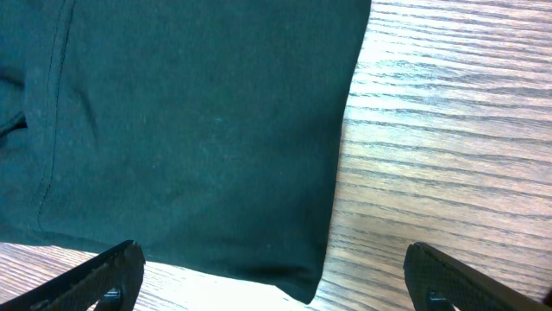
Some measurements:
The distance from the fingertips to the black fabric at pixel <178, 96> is 13.6 centimeters.
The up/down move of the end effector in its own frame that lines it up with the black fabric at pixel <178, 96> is 2.8 centimeters up.
